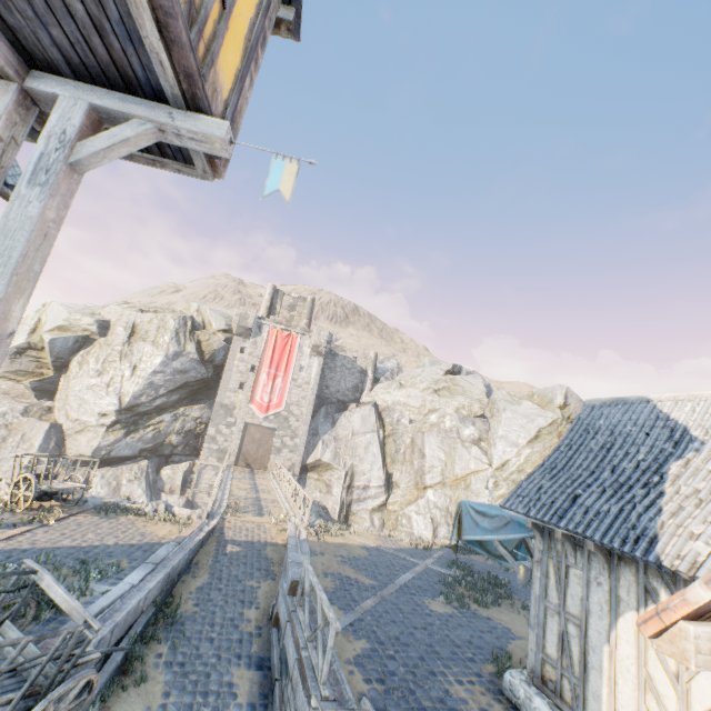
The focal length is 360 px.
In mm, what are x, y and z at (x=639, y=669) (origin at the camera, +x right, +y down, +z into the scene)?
(4257, 4707, 5332)

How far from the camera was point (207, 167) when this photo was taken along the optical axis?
4.04 meters

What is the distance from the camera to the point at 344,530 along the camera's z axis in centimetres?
1731

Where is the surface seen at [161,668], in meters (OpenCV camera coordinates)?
(-4.26, 6.87, 7.81)

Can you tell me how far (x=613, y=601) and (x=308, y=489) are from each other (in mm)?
30693

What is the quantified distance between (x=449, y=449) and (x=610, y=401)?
23.7 m

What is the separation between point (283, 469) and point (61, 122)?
25.8 m

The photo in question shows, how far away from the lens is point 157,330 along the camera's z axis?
33875 millimetres

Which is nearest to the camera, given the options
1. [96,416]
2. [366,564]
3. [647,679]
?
[647,679]

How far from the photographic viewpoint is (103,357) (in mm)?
32125

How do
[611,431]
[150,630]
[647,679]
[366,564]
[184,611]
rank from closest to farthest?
[647,679] → [611,431] → [150,630] → [184,611] → [366,564]

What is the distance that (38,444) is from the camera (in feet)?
91.6

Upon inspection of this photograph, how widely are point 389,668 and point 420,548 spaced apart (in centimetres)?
1036

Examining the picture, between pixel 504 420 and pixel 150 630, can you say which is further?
pixel 504 420

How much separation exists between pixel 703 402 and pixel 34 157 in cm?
1075

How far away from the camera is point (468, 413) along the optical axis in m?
35.4

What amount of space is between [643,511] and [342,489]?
95.9 feet

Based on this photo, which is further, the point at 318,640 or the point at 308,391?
the point at 308,391

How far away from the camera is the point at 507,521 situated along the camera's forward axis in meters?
9.09

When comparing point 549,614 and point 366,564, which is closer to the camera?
point 549,614

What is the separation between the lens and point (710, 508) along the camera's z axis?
533 centimetres

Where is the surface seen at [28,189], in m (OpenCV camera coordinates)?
(-2.74, -1.39, 2.98)

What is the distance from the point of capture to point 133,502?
14.2 m
